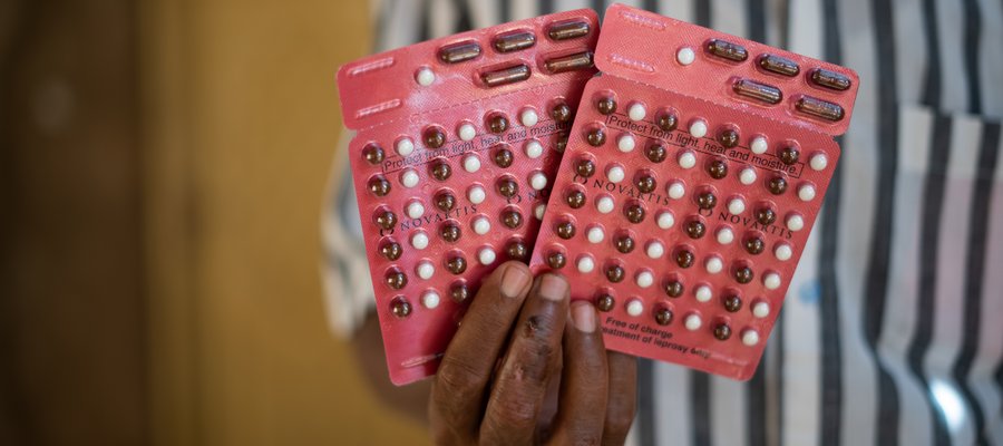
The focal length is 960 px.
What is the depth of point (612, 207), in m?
0.416
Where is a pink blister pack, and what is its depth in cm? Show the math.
Location: (458, 164)
Edges: (391, 378), (515, 23)
Size in pixels = √((515 - 391)² + (378 - 23)²) = 376 px
True size ≈ 16.0 cm
Distance from the camera = focal length × true size / size in pixels = 960 × 16.0 / 376 = 40.9 cm
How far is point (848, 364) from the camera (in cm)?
55.3
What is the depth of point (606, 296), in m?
0.428
